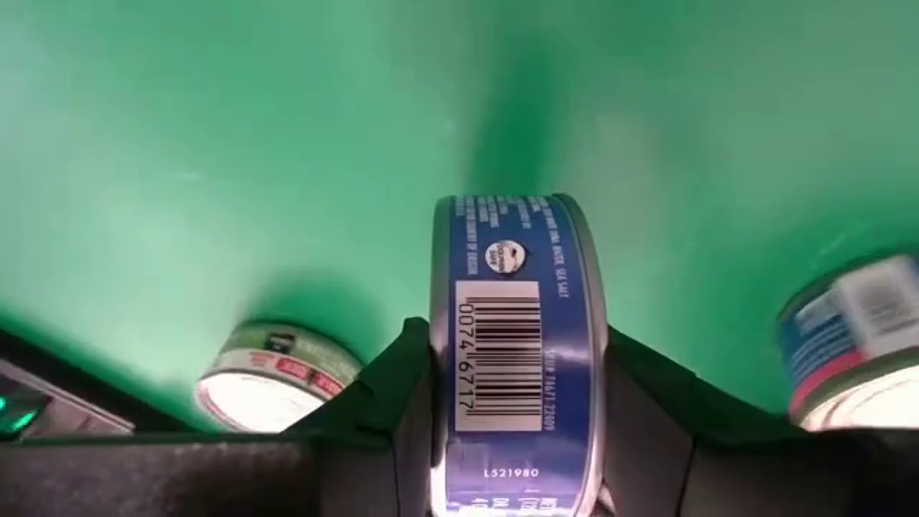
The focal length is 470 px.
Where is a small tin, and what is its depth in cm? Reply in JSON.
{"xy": [519, 313], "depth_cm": 8.7}
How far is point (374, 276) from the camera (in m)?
0.206
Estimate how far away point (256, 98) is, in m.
0.151
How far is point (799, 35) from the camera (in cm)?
11.6
